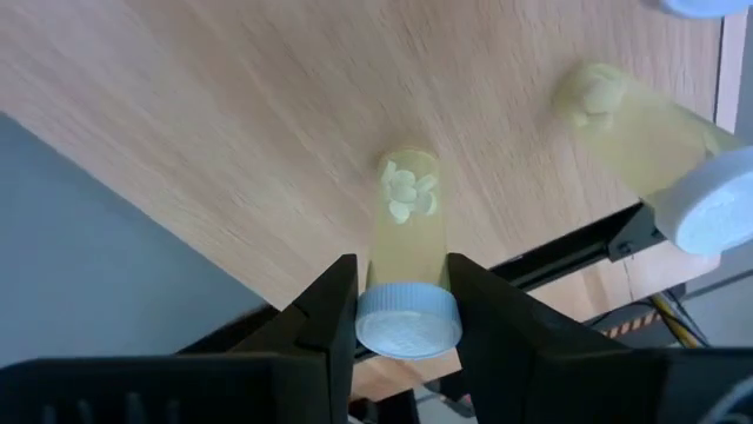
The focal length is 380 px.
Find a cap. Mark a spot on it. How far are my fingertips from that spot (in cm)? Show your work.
Where the fingertips would meet: pixel (411, 274), depth ≈ 10.9 cm
Cap: pixel (408, 329), depth ≈ 8.6 cm
Ahead = object depth − fingertip depth = 8.6 − 10.9 = -2.3 cm
Right of the fingertips ≈ -0.3 cm
Down from the fingertips ≈ 0.8 cm
Total distance = √(ahead² + right² + down²) = √((-2.3)² + (-0.3)² + 0.8²) = 2.5 cm
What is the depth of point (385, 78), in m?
0.114
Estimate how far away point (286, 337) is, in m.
0.062
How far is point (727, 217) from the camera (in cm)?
8.1
